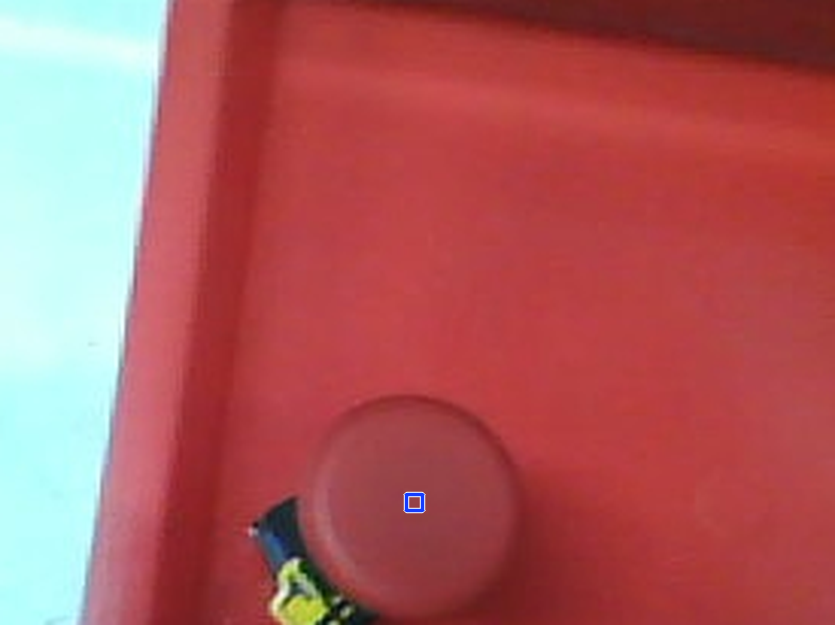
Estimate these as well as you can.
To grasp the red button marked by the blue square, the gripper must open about 38 mm.
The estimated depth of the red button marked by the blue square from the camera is 251 mm.
